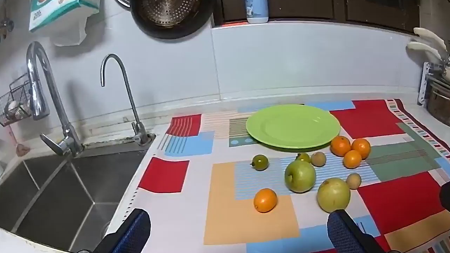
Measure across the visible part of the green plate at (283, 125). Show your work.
Real span ≈ 21.7 cm
Opposite edges: (246, 126), (340, 126)
Apparent span = 340 − 246 = 94 px
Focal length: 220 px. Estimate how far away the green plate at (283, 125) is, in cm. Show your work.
Depth = focal length × real span ÷ apparent span = 220 × 21.7 ÷ 94 = 50.8 cm
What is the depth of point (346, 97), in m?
0.577
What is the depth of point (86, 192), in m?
0.440
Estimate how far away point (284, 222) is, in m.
0.279
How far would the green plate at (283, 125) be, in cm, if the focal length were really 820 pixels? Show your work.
Depth = focal length × real span ÷ apparent span = 820 × 21.7 ÷ 94 = 189.3 cm
